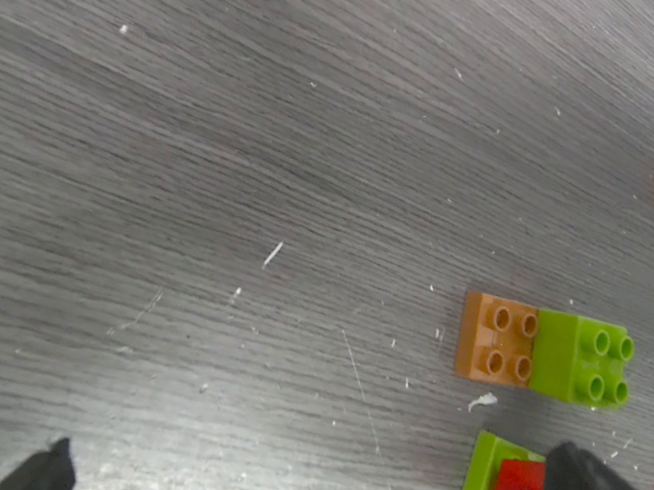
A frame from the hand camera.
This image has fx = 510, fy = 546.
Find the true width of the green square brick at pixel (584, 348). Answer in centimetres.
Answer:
3.6
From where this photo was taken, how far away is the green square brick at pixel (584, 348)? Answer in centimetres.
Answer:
19.9
